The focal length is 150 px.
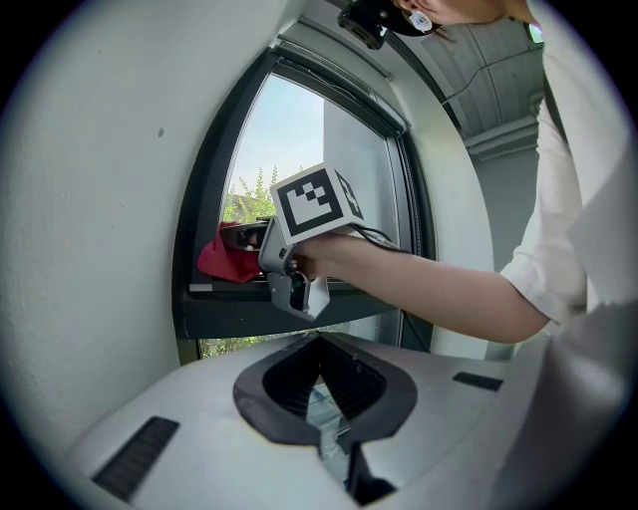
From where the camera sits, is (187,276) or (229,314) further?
(229,314)

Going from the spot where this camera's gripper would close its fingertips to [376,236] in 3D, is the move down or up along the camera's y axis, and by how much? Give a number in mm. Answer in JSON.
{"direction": "up", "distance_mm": 73}

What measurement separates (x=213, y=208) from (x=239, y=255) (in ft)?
0.265

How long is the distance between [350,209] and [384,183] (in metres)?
0.679

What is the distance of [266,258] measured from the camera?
0.468 ft

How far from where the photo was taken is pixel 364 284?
156 millimetres

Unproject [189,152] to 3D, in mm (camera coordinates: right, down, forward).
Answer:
(-152, -125, 128)

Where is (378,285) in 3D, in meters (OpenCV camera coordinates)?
(0.065, 0.030, 0.147)

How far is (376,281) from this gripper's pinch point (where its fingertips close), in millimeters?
71

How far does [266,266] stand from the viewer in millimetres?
146

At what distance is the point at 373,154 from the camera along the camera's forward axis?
62.9 cm

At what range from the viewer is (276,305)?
173 mm

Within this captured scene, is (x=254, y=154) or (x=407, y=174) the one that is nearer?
(x=254, y=154)

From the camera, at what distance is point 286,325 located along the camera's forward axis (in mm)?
246

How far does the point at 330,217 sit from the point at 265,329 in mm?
207

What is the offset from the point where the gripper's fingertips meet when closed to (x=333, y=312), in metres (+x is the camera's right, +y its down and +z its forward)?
(0.029, 0.062, 0.189)

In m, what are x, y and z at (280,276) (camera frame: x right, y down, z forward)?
(-0.040, 0.023, 0.168)

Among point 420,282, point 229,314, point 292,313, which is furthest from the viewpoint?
point 229,314

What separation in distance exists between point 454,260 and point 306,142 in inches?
26.81

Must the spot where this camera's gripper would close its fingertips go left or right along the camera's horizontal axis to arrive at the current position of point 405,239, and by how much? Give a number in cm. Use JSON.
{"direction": "right", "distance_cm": 36.7}

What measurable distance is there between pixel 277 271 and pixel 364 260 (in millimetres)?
87

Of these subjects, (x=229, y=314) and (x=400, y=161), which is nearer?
(x=229, y=314)

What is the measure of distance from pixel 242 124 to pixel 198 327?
35.8cm

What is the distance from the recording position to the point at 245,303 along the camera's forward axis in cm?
21.5

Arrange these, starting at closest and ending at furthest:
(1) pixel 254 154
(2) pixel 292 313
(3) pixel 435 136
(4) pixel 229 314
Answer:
(2) pixel 292 313 → (4) pixel 229 314 → (1) pixel 254 154 → (3) pixel 435 136

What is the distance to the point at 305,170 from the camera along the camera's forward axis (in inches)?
5.09

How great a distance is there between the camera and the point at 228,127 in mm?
199
